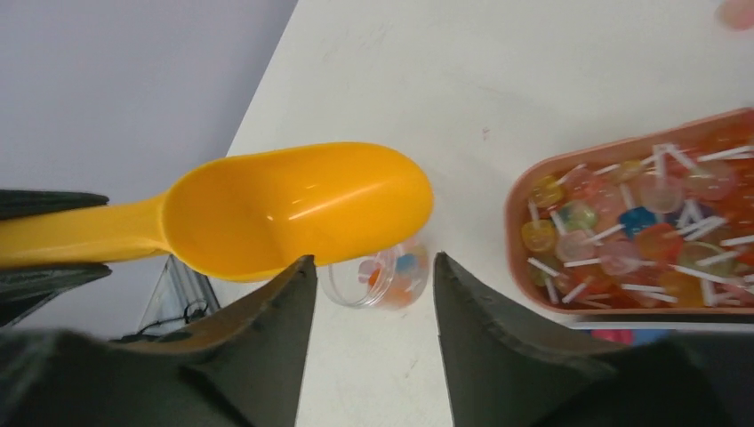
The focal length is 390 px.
the orange tray at (629, 149) sideways distance from gripper ... 15.4cm to the right
the scoop at (325, 200) approach depth from the fingertips ... 4.6cm
fingertip-to-scoop at (325, 200) lateral offset ... 2.4cm to the left
lens-to-orange tray at (629, 149) distance ... 23.1cm
